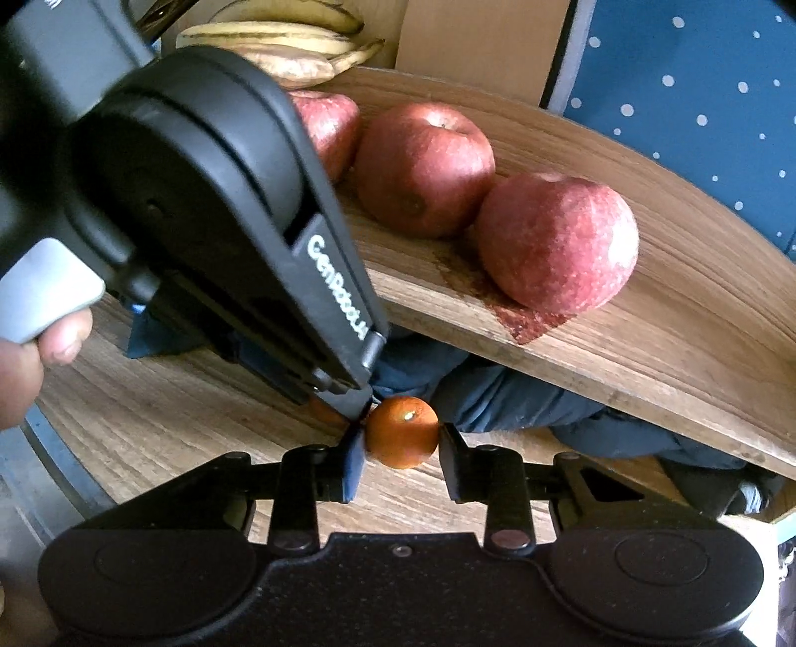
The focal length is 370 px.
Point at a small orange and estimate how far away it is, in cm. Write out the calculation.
Position in the image: (402, 430)
Endpoints: (401, 396), (401, 468)
Apparent size = 468 - 396 = 72 px
Real size: about 2.8 cm
Depth = focal length * real size / apparent size = 370 * 2.8 / 72 = 14.4 cm
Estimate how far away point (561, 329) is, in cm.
14.8
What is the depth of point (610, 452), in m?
0.174
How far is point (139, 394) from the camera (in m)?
0.162
